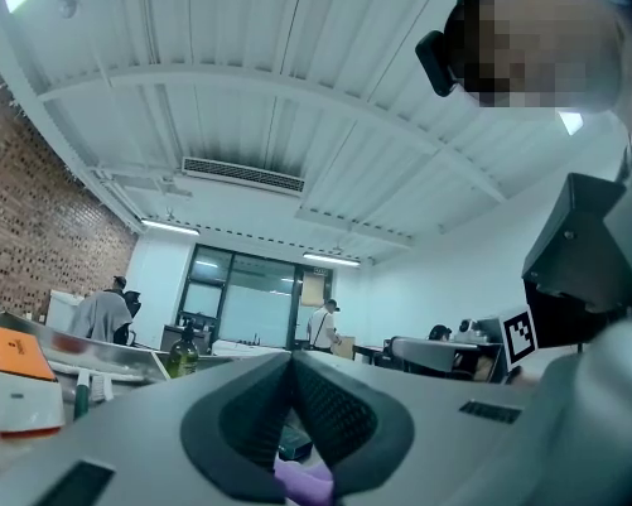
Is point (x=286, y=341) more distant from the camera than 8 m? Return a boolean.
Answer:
false
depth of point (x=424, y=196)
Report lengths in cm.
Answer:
314.1 cm
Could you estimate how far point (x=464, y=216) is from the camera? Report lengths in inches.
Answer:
132.0 in
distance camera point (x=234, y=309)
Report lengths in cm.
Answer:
516.0 cm
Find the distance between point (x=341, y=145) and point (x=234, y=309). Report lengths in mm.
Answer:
5030 mm
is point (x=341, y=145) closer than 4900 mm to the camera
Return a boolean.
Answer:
true
